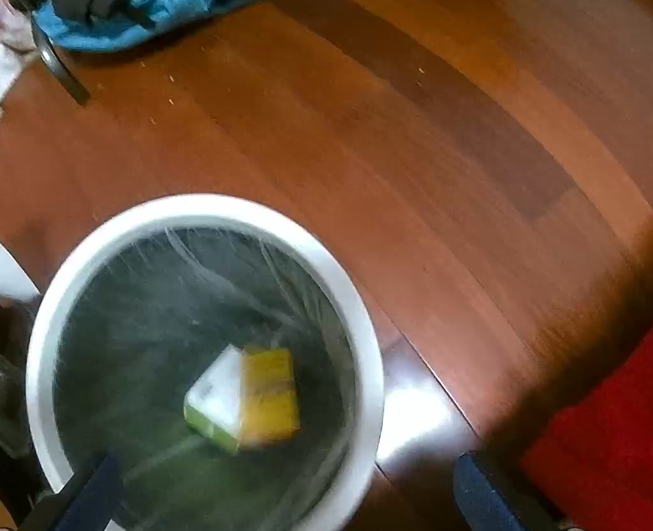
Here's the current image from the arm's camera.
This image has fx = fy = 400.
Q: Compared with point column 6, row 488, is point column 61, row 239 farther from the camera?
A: Yes
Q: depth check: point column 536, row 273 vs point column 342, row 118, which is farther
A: Point column 342, row 118
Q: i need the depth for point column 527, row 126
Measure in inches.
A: 21.6in
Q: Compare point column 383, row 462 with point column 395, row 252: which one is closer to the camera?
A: Point column 383, row 462
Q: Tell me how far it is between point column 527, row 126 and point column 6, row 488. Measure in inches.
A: 37.8in
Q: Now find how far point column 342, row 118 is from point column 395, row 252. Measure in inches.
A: 8.8in
